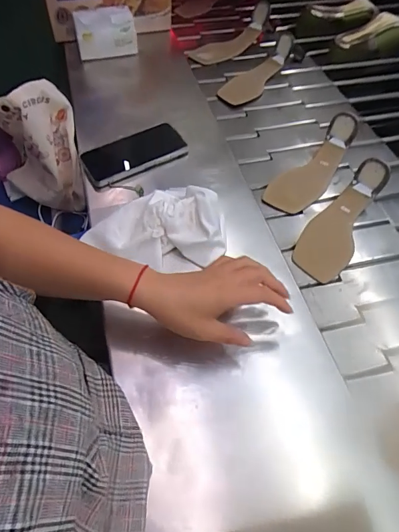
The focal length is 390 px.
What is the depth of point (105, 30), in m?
0.76
